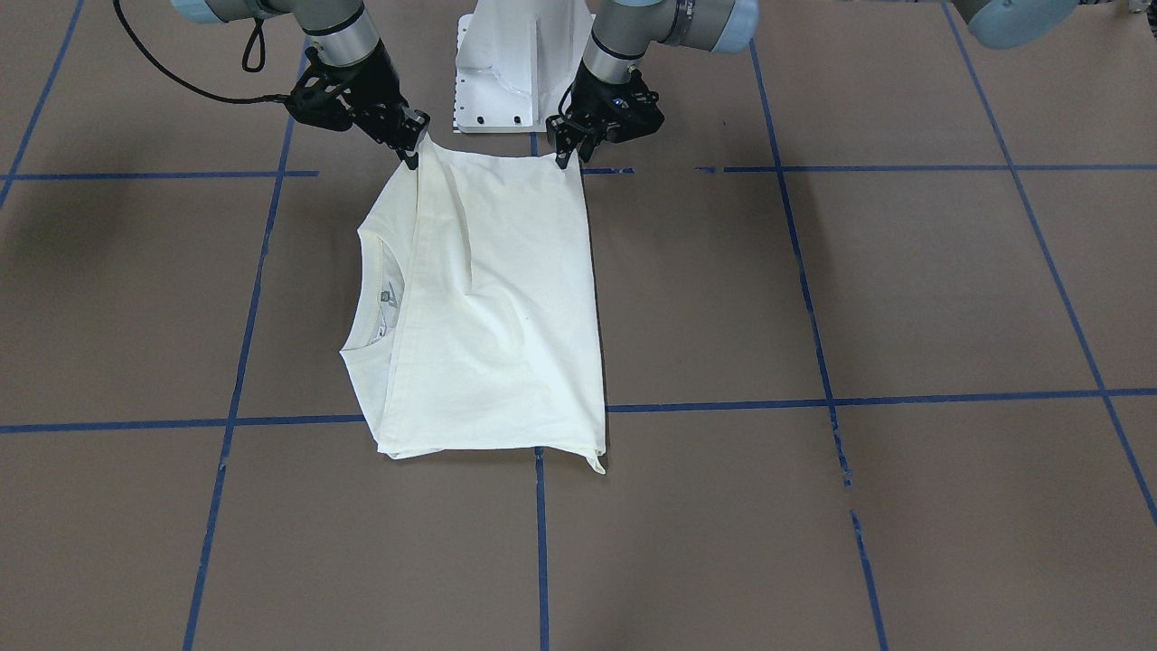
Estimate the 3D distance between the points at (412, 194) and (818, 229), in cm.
61.9
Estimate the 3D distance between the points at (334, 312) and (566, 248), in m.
0.341
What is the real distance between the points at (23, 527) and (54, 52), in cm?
79.8
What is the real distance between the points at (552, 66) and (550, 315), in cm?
41.8
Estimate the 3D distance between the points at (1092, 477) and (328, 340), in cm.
104.3
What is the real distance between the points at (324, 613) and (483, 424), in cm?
28.0
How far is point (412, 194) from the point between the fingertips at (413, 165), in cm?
4.3
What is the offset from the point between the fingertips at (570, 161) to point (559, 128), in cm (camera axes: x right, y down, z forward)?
-1.3, -1.5, -11.3
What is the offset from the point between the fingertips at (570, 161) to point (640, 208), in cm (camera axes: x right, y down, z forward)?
10.9, 7.7, -1.3
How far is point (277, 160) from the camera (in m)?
0.978
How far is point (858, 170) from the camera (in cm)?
103.0
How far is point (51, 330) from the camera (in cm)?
84.8
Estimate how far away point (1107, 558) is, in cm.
78.7
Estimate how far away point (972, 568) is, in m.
0.777
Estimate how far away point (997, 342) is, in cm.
91.4
